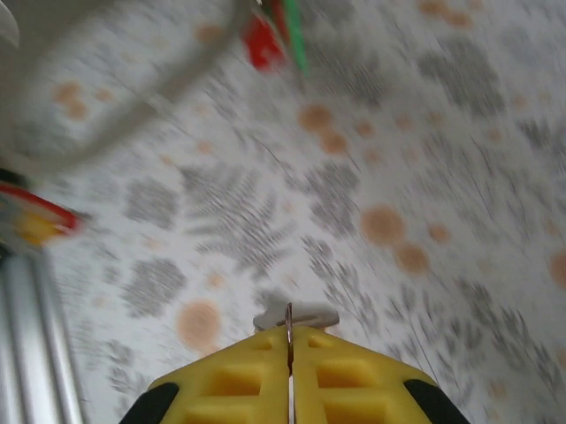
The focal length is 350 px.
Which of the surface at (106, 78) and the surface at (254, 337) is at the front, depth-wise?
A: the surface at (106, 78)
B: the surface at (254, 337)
B: the surface at (254, 337)
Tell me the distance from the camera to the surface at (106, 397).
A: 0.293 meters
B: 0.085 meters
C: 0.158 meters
A: 0.293 meters
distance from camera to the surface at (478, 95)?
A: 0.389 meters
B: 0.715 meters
A: 0.389 meters
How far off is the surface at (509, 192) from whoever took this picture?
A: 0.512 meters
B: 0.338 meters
B: 0.338 meters
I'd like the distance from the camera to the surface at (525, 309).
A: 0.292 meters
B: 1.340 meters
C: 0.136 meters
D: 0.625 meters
A: 0.292 meters
